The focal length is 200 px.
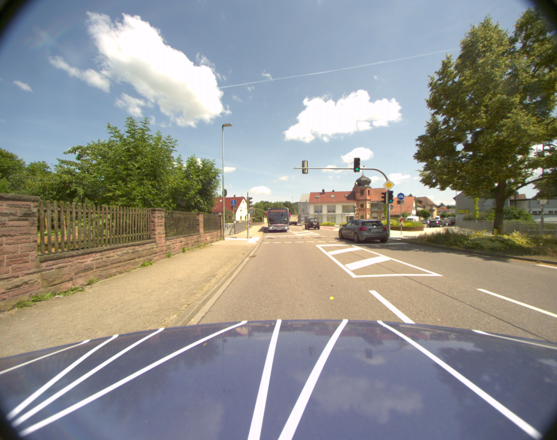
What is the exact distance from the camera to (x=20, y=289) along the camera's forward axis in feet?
10.5

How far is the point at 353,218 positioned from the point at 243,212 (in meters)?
33.2

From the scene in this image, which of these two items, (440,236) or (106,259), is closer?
(106,259)

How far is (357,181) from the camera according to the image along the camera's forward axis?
51168 millimetres

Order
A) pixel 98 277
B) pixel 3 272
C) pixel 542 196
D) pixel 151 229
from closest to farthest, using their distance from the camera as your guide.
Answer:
pixel 3 272, pixel 98 277, pixel 151 229, pixel 542 196

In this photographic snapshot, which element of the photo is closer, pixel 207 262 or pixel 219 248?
pixel 207 262

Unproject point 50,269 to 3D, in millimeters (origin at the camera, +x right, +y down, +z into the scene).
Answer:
(-4259, 868, 3629)

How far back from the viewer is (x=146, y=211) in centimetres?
701

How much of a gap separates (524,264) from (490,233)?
3721mm

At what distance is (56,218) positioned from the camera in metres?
3.85

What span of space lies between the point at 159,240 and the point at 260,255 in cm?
418

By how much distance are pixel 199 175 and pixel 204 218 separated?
245cm

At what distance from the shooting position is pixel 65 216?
4000 mm

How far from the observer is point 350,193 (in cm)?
5406

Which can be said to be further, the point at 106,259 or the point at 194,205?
the point at 194,205

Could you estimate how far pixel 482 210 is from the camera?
41.1 metres

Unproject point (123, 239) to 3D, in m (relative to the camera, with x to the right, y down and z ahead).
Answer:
(-5.31, 0.60, 6.65)

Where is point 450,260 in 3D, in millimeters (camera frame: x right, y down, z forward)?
(6402, 1439, 7348)

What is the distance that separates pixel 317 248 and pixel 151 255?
25.2ft

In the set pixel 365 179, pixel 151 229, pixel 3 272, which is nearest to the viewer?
pixel 3 272

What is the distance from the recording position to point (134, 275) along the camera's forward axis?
5518 mm

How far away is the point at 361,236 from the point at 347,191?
4793 cm

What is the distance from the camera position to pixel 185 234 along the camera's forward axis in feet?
29.7
